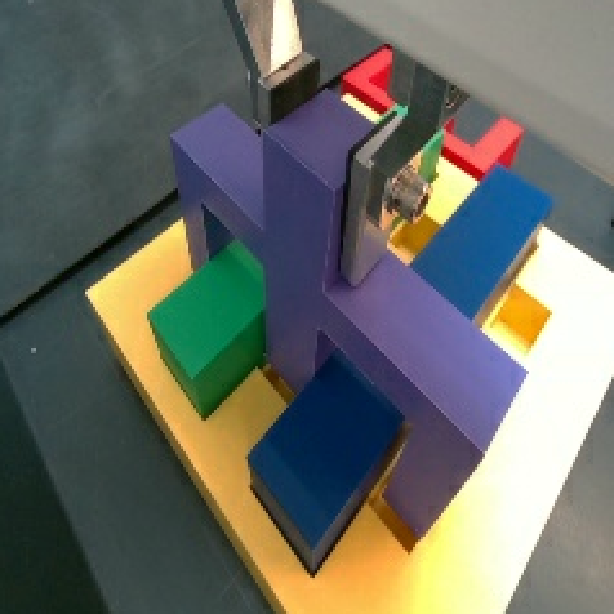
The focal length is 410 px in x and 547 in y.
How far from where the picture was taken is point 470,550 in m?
0.167

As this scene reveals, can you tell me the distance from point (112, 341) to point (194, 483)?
0.256 feet

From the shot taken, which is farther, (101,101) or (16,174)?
(101,101)

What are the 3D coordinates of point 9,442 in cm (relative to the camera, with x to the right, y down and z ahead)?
(-16.4, 5.6, 21.6)

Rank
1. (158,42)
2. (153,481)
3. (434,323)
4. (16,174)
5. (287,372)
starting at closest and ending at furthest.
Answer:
(434,323)
(287,372)
(153,481)
(16,174)
(158,42)

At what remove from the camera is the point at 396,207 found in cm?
11.2

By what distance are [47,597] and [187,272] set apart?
0.443ft

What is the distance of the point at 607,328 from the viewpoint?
22.1 cm

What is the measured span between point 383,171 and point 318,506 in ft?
0.303

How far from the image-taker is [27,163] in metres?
0.285

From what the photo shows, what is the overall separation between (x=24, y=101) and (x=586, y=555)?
417mm

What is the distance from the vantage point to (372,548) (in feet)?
0.550

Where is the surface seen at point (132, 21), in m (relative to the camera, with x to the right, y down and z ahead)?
(-0.143, -0.175, 0.323)

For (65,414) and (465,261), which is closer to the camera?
(465,261)

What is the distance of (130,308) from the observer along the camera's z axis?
226mm

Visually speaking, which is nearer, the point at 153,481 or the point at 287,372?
the point at 287,372

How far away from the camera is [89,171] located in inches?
12.10

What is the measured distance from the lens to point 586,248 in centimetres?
32.6

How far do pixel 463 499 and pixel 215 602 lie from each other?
127 mm

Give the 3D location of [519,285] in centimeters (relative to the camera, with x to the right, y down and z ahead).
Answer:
(12.3, -1.0, 23.6)

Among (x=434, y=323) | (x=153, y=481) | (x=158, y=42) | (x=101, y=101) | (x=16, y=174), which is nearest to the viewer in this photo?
(x=434, y=323)

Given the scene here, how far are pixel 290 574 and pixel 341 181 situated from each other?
4.65 inches

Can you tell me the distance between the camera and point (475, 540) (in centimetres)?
16.9
